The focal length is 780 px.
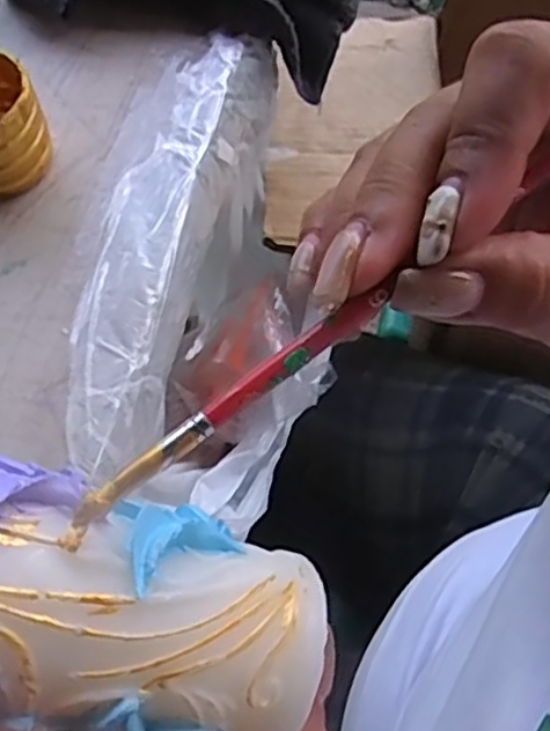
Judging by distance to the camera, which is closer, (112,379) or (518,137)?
(518,137)

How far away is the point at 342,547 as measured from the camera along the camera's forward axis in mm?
501

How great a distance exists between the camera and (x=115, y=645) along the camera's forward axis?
15.3cm

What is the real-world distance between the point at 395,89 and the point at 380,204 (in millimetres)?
466

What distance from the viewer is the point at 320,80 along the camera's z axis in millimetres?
497

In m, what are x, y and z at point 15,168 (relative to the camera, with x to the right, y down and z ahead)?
(-0.127, -0.096, 0.388)

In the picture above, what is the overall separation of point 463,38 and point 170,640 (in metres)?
0.615

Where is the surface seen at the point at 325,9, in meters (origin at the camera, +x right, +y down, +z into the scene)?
(0.031, -0.217, 0.482)

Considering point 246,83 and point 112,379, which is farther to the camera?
point 246,83

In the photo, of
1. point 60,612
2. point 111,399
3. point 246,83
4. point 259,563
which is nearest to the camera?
point 60,612

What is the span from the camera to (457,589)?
0.370 m

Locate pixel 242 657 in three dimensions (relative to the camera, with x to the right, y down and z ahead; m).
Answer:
(-0.007, 0.063, 0.164)

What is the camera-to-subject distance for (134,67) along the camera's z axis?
1.465 feet

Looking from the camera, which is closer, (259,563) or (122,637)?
(122,637)

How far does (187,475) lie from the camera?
44.7 centimetres

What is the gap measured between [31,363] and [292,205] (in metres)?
0.240

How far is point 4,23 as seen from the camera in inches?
18.44

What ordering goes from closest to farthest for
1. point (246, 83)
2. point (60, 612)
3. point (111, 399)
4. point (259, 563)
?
1. point (60, 612)
2. point (259, 563)
3. point (111, 399)
4. point (246, 83)

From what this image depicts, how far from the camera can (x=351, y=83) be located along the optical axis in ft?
1.961

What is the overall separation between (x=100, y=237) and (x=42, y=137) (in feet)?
0.200

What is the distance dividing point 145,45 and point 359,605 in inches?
14.24

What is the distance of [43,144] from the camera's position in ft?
1.320

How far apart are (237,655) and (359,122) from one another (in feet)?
1.568
